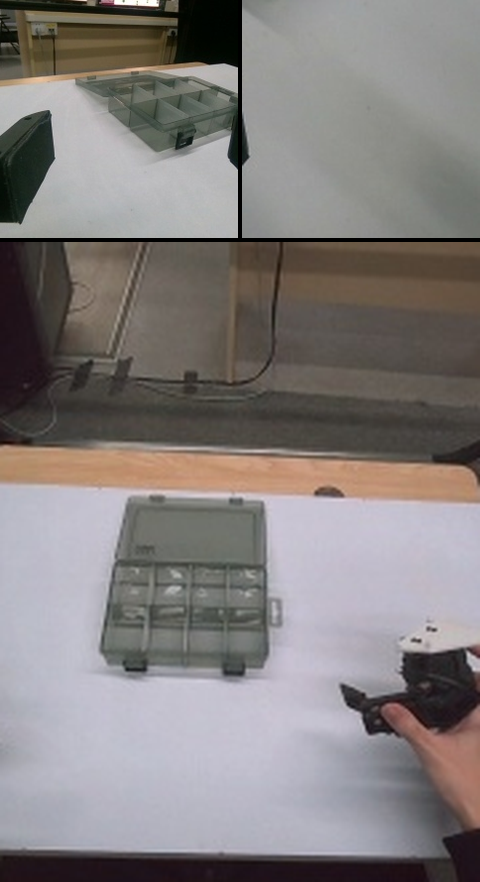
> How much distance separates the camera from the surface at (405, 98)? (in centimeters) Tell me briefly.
The depth of the surface at (405, 98) is 16.6 cm.
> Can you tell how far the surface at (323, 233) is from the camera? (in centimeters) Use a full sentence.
The image puts the surface at (323, 233) at a depth of 14.8 cm.
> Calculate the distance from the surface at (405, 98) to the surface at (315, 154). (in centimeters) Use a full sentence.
The Euclidean distance from the surface at (405, 98) to the surface at (315, 154) measures 4.7 cm.
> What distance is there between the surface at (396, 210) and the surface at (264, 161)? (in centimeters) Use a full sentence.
Taking depth into account, the surface at (396, 210) and the surface at (264, 161) are 6.1 cm apart.
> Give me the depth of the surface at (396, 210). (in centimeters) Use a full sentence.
In camera coordinates, the surface at (396, 210) has a depth of 14.7 cm.
